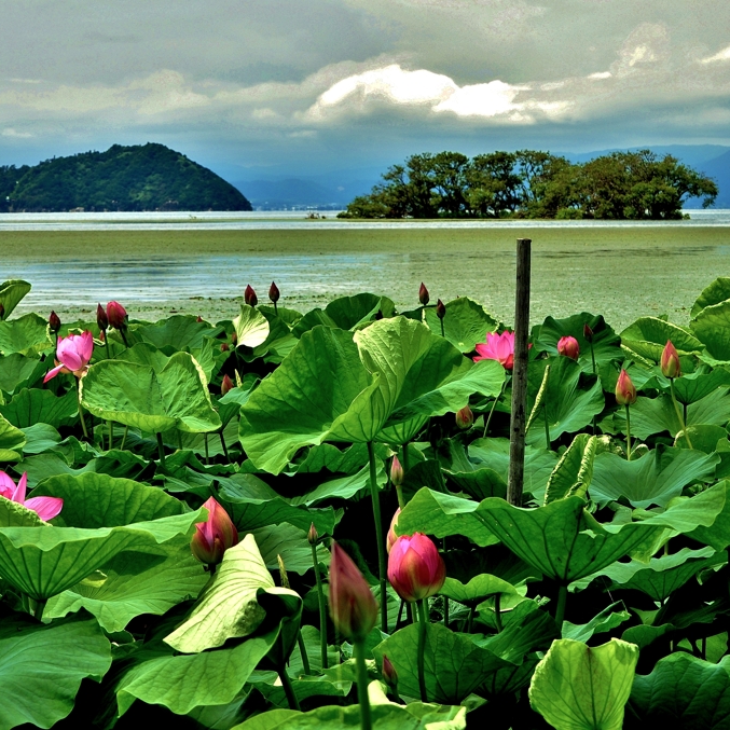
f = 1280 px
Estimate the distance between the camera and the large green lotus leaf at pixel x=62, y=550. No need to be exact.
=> Approximately 2.3 meters.
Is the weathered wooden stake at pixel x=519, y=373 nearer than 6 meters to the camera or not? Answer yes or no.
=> Yes.
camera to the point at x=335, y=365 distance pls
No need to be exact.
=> Approximately 3.0 meters.
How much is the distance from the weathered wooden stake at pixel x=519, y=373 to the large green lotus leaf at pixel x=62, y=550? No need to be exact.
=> Approximately 1.2 meters.
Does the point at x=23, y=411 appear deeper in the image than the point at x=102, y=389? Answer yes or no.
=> Yes.
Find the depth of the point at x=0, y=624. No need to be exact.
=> Approximately 2.3 meters.
